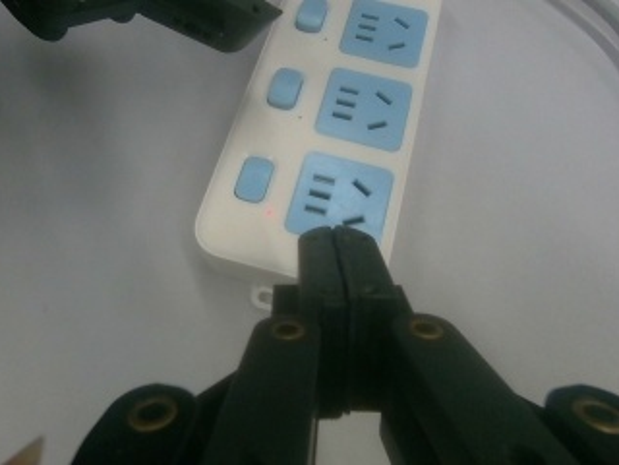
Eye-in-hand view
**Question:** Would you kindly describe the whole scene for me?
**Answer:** A white power strip with blue outlets and blue switches lies on a pale grey surface. Dark gripper jaws reach in from the bottom, with their tips close to the nearest outlet. Another dark object is partly visible at the top left, and part of a pale cord shows at the top right.

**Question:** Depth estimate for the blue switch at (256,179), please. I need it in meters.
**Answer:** 0.155 m.

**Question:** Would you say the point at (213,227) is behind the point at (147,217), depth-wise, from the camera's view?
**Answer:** Nope.

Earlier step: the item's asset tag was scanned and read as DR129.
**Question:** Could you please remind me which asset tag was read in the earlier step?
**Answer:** The asset tag was read as DR129.

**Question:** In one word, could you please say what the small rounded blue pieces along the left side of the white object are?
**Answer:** Switches

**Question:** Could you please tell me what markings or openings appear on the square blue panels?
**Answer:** Narrow dark slots

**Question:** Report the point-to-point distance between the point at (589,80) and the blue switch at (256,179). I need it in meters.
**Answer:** 0.183 m.

